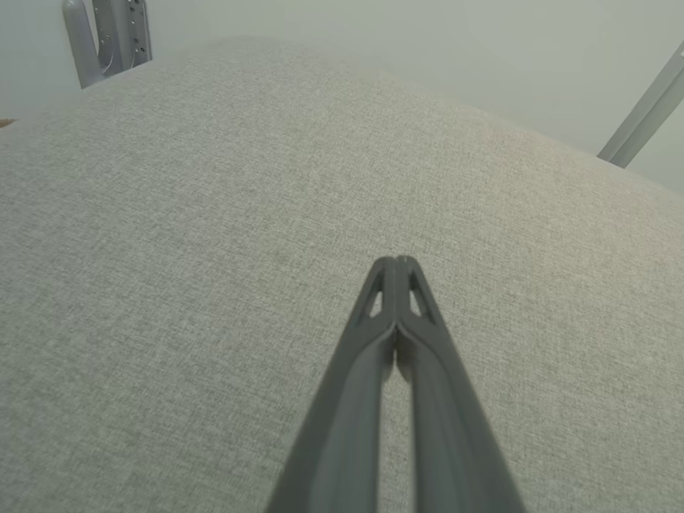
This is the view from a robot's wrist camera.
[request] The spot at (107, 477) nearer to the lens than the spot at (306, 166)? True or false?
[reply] True.
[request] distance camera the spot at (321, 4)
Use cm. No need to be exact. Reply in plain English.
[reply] The spot at (321, 4) has a depth from the camera of 63 cm.
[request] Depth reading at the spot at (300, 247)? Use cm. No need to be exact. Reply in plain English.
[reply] The estimated depth of the spot at (300, 247) from the camera is 20 cm.
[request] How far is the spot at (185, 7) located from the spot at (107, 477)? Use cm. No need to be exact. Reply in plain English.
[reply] Taking depth into account, the spot at (185, 7) and the spot at (107, 477) are 80 cm apart.
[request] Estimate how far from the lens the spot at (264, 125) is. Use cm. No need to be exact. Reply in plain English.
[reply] From where the picture was taken, the spot at (264, 125) is about 27 cm away.
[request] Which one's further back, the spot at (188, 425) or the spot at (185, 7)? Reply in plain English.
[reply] Of the pair the spot at (188, 425) and the spot at (185, 7), the one farther out is the spot at (185, 7).
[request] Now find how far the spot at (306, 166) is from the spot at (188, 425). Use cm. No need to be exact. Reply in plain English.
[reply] The direct distance between the spot at (188, 425) and the spot at (306, 166) works out to 16 cm.
